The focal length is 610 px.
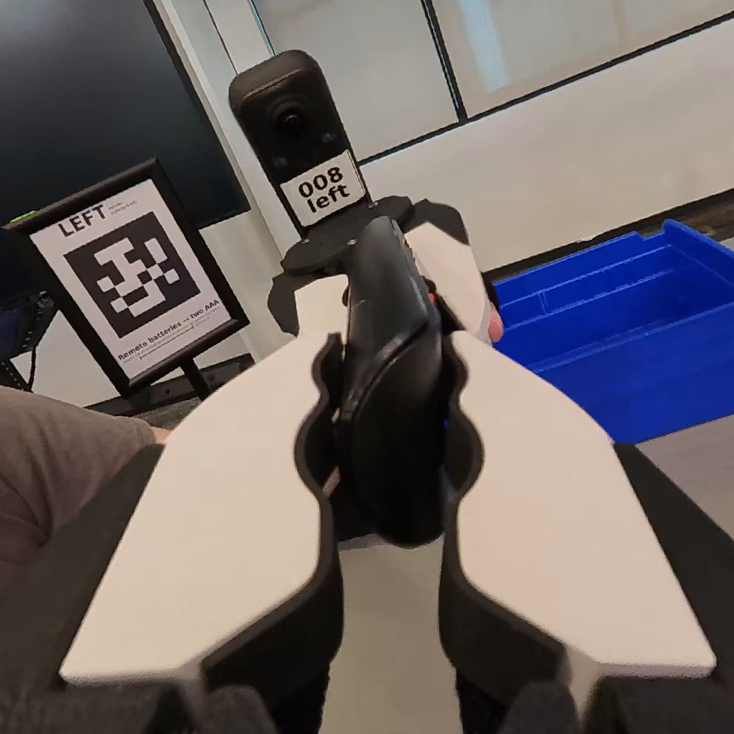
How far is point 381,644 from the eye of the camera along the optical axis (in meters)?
0.418

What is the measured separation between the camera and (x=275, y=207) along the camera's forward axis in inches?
110.41

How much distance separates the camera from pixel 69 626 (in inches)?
2.74

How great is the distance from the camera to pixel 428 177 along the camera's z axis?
2.879m

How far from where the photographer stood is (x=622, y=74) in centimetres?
259.7

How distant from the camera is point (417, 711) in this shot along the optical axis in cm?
36.3

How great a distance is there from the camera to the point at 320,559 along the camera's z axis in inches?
2.97

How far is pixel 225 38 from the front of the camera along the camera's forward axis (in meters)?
2.724
